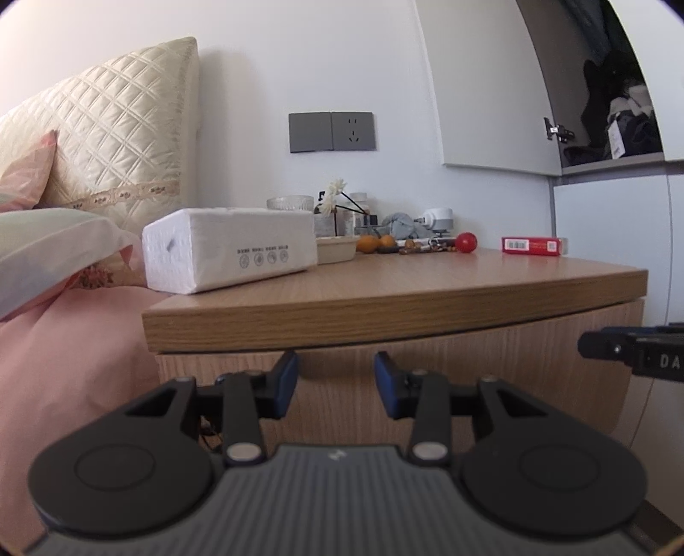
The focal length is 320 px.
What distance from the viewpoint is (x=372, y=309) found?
167 mm

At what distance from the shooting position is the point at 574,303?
0.588 feet

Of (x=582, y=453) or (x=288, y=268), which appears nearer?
(x=582, y=453)

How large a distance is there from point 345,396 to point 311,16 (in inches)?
30.46

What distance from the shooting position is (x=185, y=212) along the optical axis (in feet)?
0.625

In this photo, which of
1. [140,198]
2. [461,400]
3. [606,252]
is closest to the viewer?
[461,400]

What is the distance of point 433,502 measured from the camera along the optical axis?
4.4 centimetres

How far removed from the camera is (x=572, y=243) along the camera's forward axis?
61.2 cm

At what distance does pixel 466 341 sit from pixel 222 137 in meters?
0.598

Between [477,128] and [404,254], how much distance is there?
0.402 meters

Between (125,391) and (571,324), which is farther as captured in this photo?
(125,391)

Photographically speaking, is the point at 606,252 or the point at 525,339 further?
the point at 606,252

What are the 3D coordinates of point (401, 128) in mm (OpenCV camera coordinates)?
(130, -331, 603)

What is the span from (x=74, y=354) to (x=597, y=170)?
0.926 meters

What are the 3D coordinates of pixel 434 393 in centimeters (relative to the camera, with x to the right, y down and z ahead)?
(2.9, 3.3, 9.0)

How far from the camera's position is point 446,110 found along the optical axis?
23.02 inches

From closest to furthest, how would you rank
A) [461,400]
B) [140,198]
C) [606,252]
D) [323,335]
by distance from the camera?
1. [461,400]
2. [323,335]
3. [140,198]
4. [606,252]

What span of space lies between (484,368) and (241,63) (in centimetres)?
70.8

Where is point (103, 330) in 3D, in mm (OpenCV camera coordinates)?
(-229, 44, 241)

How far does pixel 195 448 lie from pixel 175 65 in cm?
65.5

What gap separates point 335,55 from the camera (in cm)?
56.0

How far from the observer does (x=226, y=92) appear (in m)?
0.546

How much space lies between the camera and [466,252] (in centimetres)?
41.7
